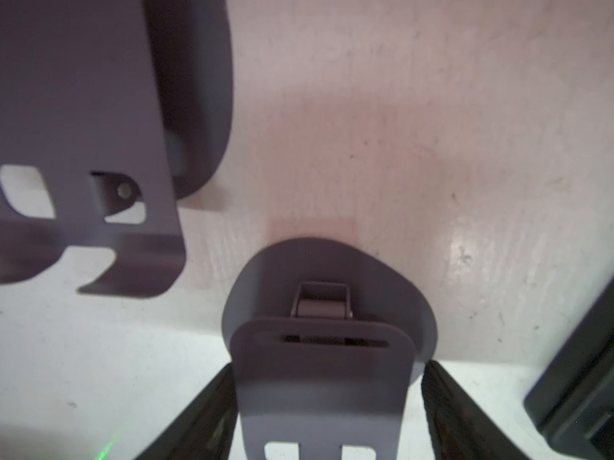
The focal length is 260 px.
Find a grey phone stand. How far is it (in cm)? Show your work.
Location: (321, 398)
Edge pixels: (228, 348), (434, 348)
Apparent size = 434 - 228 = 206 px
Physical size: about 7.6 cm
Depth = focal length * physical size / apparent size = 260 * 7.6 / 206 = 9.6 cm
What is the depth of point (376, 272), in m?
0.092
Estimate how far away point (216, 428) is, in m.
0.081
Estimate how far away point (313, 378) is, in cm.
8.5
